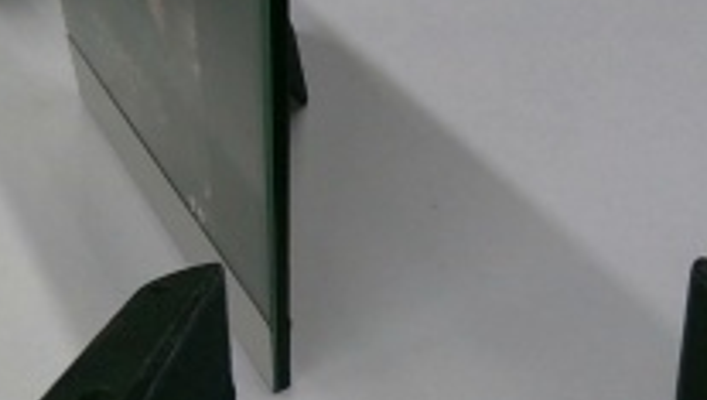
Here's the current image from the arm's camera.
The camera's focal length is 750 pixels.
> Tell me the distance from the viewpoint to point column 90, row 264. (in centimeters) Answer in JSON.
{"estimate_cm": 24.1}
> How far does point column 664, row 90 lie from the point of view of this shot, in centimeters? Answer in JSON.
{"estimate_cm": 26.8}
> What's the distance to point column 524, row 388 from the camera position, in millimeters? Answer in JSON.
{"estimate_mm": 197}
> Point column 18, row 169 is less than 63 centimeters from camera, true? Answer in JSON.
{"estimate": true}
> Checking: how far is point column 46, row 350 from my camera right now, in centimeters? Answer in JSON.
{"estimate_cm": 22.1}
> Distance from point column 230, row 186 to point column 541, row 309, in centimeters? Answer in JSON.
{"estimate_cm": 9.7}
